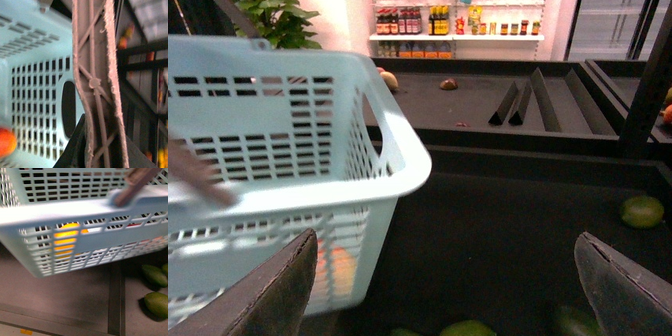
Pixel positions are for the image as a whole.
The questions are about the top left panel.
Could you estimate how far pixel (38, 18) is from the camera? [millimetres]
Around 177 millimetres.
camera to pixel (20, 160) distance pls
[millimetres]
Around 322 millimetres.
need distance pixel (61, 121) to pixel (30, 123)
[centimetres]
Around 7.7 centimetres.
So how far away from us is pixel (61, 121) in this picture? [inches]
Around 11.2 inches.
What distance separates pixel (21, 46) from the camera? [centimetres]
Around 27.4 centimetres.
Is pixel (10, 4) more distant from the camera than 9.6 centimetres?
Yep.
